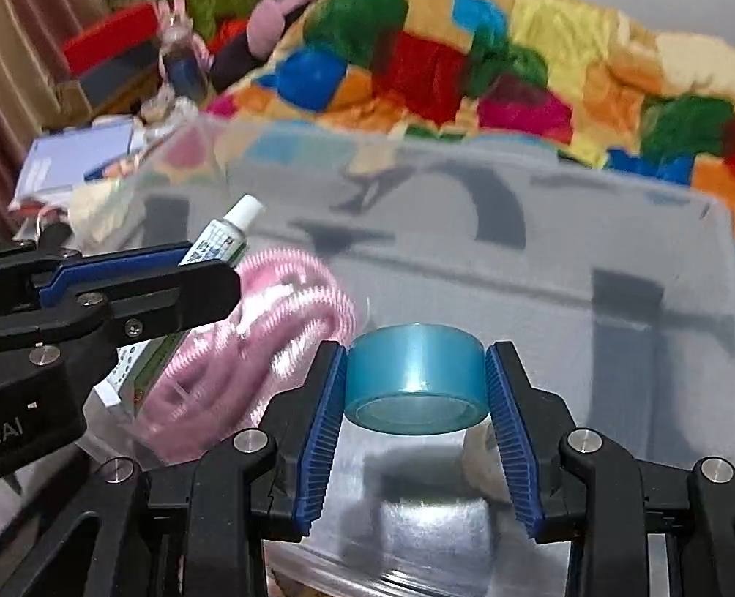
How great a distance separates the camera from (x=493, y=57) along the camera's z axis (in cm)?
58.0

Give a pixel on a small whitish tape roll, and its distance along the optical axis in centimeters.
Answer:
(480, 455), 14.4 centimeters

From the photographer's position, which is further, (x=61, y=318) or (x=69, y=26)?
(x=69, y=26)

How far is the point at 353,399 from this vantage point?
0.110m

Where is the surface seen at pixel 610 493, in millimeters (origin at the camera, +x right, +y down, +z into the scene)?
(39, 33, 62)

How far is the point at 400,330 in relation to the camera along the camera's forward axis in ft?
0.363

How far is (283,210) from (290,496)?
193mm

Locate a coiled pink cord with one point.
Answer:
(268,338)

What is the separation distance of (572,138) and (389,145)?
45.0cm

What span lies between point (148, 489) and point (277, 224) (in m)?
0.202

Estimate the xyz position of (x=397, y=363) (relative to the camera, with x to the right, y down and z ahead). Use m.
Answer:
(0.007, 0.016, 0.107)

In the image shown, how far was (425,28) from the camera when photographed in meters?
0.554

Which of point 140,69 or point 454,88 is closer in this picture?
point 454,88

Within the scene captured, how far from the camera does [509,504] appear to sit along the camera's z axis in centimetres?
15.3

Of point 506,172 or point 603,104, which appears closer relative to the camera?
point 506,172

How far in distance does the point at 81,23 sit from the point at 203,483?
1907mm

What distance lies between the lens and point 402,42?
559 mm

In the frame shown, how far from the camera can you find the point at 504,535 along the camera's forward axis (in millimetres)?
146

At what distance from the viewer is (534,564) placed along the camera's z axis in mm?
137
